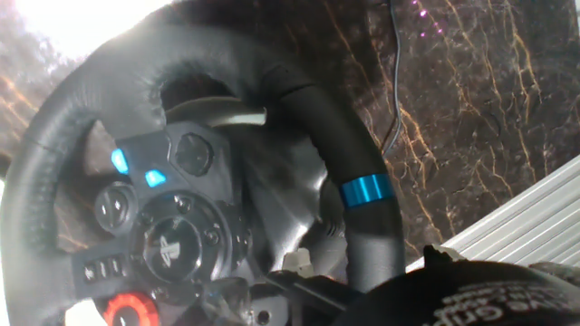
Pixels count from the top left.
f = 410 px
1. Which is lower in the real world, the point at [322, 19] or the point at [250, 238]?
The point at [322, 19].
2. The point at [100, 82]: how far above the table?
0.100 m.
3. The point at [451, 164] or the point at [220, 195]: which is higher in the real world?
The point at [220, 195].
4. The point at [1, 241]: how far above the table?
0.115 m.
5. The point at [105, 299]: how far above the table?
0.155 m.
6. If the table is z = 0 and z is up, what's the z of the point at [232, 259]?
0.182 m.
